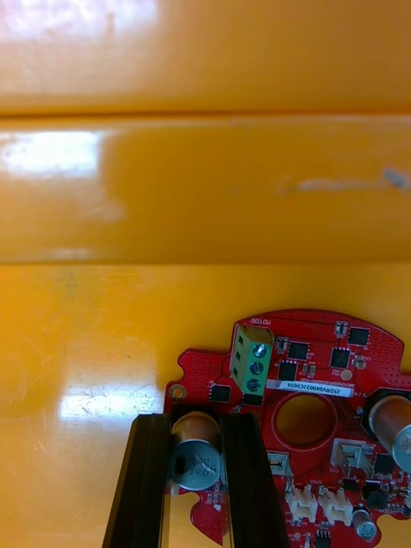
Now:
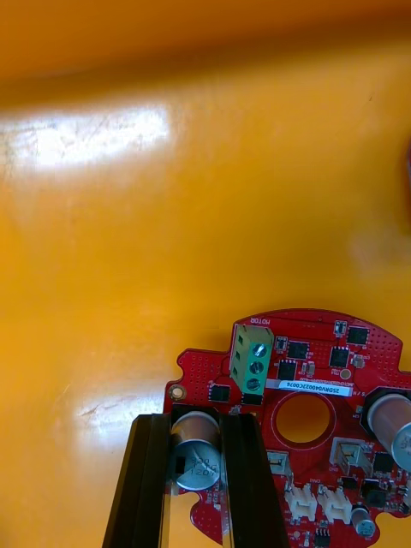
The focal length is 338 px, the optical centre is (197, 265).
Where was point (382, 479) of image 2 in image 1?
moved
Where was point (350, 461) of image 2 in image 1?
moved
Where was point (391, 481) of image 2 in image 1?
moved
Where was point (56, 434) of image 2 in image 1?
[74, 543]
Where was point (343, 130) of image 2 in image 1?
out of view
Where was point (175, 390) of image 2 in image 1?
moved
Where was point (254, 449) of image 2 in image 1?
on the gripper
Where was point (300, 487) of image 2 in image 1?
moved
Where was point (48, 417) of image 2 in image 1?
[70, 527]
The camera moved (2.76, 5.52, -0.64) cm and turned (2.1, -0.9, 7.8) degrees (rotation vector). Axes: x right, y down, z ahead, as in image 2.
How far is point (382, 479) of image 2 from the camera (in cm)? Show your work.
Same point in image 1: it moved, so can't triangulate
Depth by eye: about 11.5 cm
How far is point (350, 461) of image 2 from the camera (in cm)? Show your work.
Same point in image 1: it moved, so can't triangulate
Depth by eye: about 11.5 cm
